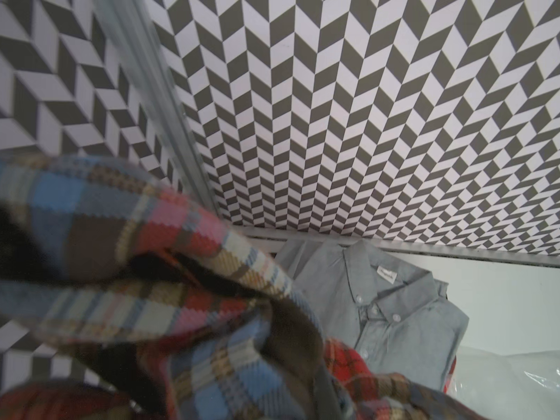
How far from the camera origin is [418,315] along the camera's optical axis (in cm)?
39.4

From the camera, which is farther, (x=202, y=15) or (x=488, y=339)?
(x=488, y=339)

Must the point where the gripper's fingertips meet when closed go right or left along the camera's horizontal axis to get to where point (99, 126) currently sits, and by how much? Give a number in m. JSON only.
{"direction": "left", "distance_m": 0.176}

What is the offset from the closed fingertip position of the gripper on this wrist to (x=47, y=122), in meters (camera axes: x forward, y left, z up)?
(0.090, 0.182, 0.116)

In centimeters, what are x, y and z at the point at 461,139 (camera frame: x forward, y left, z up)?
(31.2, -23.9, 8.8)

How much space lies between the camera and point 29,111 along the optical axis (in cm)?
17.1

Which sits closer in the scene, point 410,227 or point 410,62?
point 410,62

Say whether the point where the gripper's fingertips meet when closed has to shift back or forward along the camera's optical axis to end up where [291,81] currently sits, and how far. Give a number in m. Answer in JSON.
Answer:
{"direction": "forward", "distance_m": 0.178}

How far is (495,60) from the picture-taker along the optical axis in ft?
0.793

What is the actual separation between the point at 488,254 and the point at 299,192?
0.458 meters

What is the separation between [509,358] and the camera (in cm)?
42.4

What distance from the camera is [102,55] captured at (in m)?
0.227

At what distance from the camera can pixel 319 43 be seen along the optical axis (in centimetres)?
24.3

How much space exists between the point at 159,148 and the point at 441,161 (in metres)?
0.400

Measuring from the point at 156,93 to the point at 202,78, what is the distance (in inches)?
2.25

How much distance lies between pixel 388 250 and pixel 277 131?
1.182 ft

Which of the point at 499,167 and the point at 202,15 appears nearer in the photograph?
the point at 202,15

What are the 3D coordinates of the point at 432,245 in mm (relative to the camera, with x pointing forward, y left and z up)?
(525, -341, -74)

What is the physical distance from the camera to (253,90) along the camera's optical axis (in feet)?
0.935

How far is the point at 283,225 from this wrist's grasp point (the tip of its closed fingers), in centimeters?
43.1

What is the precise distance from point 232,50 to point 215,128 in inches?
4.13

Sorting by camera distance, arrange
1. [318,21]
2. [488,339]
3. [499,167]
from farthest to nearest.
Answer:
[488,339] → [499,167] → [318,21]

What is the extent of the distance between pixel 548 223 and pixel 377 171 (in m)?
0.356

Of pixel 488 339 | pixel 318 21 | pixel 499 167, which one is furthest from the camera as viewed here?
pixel 488 339

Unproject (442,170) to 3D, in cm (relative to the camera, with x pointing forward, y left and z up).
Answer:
(35.7, -24.5, 5.6)

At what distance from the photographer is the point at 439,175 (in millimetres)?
366

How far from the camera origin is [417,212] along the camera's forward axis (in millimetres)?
441
